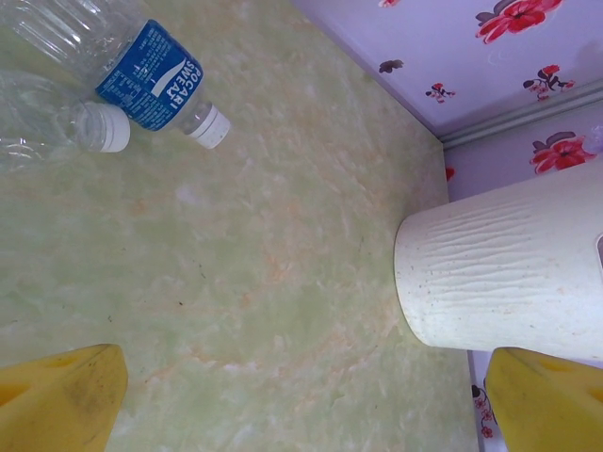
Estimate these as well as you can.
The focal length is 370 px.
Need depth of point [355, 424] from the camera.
Roughly 0.416 metres
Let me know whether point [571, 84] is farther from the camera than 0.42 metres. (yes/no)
Yes
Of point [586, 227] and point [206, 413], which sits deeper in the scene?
Point [586, 227]
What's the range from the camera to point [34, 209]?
Roughly 0.225 metres
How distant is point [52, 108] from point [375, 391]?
Roughly 0.438 metres
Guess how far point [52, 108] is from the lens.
Roughly 0.243 metres
